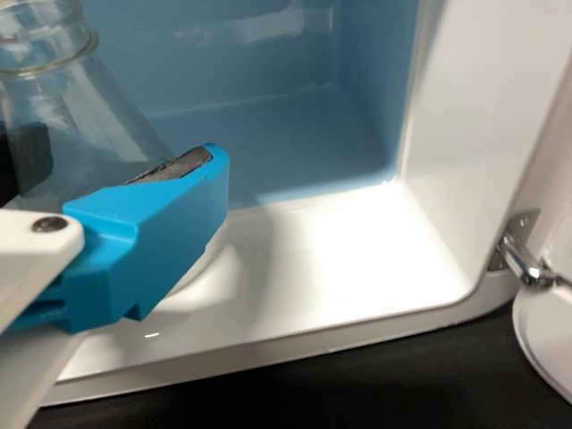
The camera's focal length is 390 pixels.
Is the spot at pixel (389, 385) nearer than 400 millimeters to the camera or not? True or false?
True
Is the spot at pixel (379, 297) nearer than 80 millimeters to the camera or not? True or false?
False
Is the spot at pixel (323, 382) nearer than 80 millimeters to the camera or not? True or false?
False
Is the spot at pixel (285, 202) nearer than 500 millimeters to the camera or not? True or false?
True
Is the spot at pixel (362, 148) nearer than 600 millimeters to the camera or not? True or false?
True
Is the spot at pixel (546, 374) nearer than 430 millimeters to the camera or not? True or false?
True
